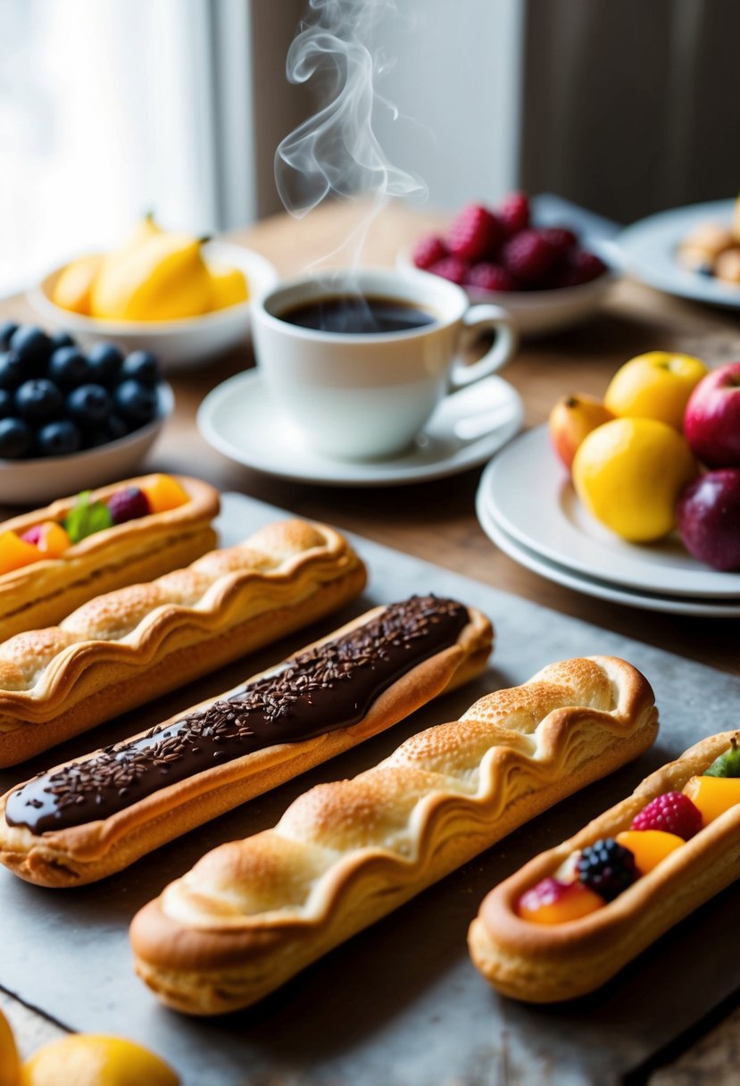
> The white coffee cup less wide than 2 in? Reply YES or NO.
NO
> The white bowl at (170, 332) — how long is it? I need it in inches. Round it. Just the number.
4
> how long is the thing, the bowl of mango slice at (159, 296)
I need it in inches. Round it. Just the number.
5
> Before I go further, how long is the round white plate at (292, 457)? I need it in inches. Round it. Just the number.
5
